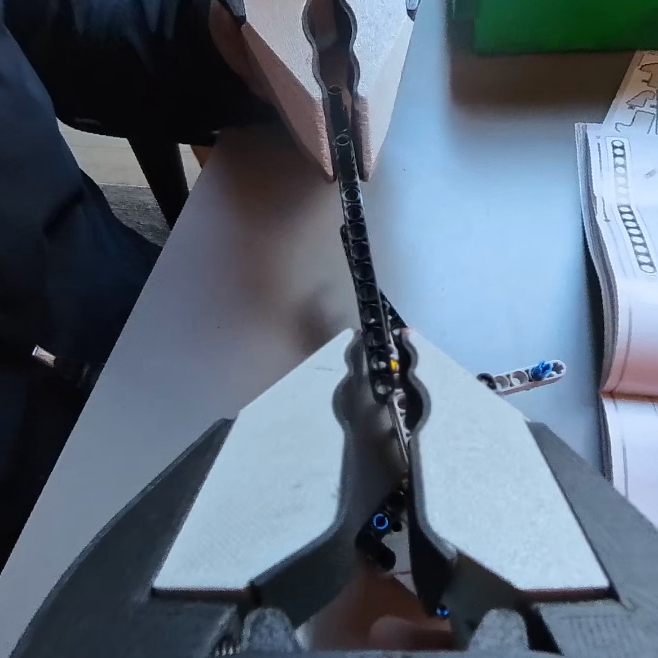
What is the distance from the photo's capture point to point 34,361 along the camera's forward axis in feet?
0.969

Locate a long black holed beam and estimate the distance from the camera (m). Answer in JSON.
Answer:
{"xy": [357, 234], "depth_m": 0.160}

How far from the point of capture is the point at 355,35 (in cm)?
18.0

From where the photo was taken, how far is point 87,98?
0.385 m

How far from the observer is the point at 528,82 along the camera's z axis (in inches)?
12.62

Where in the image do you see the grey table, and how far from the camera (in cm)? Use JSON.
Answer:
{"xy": [474, 187], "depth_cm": 27.4}

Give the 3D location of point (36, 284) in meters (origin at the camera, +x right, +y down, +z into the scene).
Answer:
(-0.169, -0.022, 0.296)

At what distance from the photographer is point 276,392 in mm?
105

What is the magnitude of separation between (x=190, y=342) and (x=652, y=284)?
22.2 centimetres

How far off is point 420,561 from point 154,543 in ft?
0.138

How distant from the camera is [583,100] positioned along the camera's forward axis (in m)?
0.302

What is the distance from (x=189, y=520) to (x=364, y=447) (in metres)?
0.131

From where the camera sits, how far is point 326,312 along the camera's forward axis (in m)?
0.242

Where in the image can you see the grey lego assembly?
(401, 416)

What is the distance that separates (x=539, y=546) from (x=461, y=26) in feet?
1.344

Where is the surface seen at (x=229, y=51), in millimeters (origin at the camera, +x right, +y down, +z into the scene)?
(-51, -148, 277)

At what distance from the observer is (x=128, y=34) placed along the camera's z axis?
0.345m
